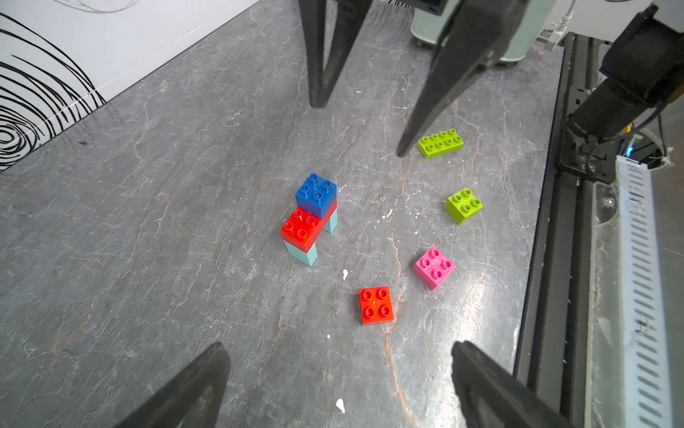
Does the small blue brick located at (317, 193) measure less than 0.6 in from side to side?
no
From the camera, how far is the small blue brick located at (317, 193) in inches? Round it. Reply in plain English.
The camera depth at the small blue brick located at (317, 193) is 9 in.
